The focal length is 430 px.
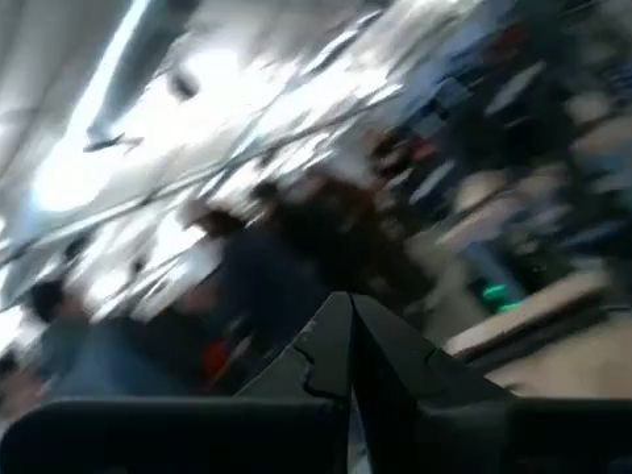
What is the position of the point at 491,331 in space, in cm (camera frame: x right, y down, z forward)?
(36.5, 19.6, 88.1)

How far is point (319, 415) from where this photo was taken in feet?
0.112

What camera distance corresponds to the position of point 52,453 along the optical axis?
0.034 metres

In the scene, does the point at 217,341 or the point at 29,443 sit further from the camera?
the point at 217,341

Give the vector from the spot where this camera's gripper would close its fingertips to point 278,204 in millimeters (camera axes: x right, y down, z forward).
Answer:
(-252, -226, 2630)

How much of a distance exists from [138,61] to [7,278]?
2.079m

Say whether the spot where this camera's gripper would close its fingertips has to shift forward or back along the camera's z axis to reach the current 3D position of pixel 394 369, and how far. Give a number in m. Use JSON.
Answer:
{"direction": "back", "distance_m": 0.041}

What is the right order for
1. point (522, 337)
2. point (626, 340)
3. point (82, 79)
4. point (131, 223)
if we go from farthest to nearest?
point (131, 223), point (82, 79), point (522, 337), point (626, 340)

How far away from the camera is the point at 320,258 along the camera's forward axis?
2.763 metres

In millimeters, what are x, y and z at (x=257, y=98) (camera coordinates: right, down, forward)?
(-500, -1179, 3630)

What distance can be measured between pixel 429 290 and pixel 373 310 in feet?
10.050

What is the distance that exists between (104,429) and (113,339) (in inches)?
67.93

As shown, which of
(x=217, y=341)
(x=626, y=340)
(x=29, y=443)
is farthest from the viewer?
(x=217, y=341)

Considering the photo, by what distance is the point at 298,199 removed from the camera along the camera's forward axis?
2805mm

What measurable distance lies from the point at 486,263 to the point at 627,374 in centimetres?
135.8

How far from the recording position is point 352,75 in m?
3.871

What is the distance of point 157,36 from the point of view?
2695 mm

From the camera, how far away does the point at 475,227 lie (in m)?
1.716

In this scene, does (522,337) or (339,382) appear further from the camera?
(522,337)

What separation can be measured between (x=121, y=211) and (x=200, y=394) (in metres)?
2.514

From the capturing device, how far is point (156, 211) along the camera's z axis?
12.407 feet

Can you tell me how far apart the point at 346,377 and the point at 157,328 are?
1756 mm

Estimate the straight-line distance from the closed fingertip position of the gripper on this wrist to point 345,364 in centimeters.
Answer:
4.2

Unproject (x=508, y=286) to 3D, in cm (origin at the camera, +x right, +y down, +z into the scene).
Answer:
(87.0, 22.3, 191.2)

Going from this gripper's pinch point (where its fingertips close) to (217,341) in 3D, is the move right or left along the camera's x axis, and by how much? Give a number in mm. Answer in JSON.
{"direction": "left", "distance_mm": 430}

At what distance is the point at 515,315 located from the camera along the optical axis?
862 millimetres
